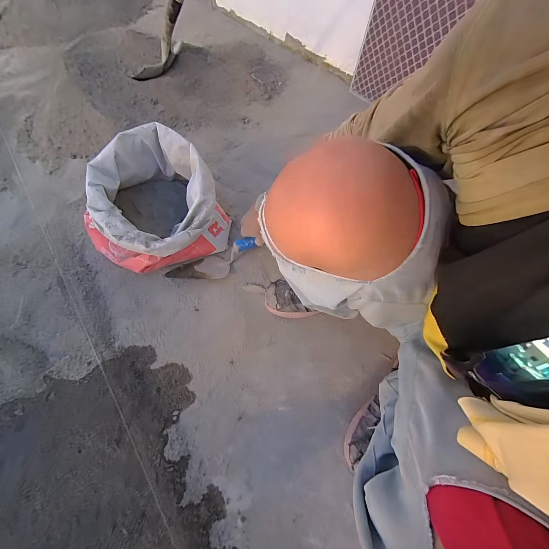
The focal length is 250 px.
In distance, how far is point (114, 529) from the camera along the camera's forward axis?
432 mm

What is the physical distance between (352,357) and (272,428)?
23.0 centimetres

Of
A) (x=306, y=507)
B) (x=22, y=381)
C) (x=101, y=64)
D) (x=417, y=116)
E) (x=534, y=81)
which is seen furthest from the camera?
(x=101, y=64)

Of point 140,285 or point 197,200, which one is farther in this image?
point 140,285

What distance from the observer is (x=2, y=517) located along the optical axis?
439 millimetres

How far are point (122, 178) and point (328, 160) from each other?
63.0cm

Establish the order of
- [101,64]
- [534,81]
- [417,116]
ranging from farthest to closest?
[101,64] → [417,116] → [534,81]

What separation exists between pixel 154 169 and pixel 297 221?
0.626 m

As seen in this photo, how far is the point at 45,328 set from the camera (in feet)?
1.875

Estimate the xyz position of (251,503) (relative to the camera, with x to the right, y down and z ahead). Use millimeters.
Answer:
(-43, 421, 461)

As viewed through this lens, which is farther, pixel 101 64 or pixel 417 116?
pixel 101 64

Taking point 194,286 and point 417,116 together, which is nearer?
point 417,116

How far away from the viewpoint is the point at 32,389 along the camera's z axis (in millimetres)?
522

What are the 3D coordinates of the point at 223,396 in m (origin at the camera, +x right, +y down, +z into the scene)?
(-0.108, 0.261, 0.536)

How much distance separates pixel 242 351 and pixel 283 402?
141mm

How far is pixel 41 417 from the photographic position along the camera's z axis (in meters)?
0.505

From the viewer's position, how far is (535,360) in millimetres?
166

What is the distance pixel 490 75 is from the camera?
144 mm

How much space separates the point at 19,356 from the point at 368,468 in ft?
2.353

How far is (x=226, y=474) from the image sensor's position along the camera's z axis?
1.576 ft

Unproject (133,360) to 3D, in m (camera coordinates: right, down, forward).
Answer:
(-0.318, 0.194, 0.565)

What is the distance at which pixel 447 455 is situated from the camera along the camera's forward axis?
209mm

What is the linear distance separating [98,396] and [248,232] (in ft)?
1.534
